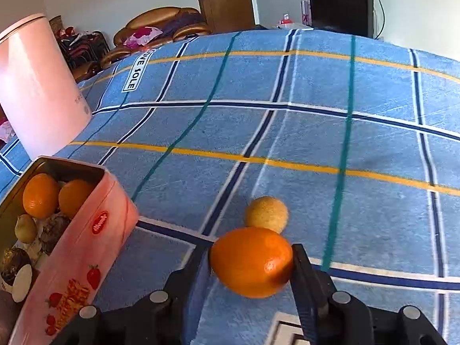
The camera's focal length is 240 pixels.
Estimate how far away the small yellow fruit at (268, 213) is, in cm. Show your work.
Real size ≈ 2.5 cm
Endpoints: (246, 208), (287, 218)
Size in the image = √((287 - 246)² + (218 - 208)²) = 42 px
Depth = focal length · real size / size in the image = 240 · 2.5 / 42 = 14.3 cm
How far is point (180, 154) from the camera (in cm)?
21.7
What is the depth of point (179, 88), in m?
0.288
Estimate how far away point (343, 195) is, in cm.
16.1
